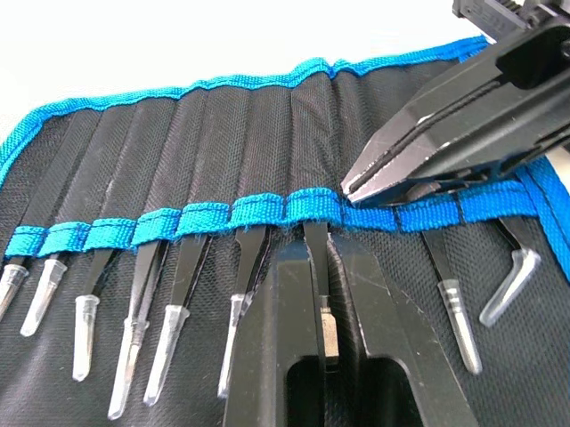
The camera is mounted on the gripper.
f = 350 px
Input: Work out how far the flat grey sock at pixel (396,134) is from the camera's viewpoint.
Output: This image doesn't seem to have a flat grey sock in it.
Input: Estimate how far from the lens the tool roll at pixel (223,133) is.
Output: 13.7 centimetres
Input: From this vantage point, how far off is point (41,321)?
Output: 10.7 centimetres
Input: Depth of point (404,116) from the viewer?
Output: 10.3 centimetres
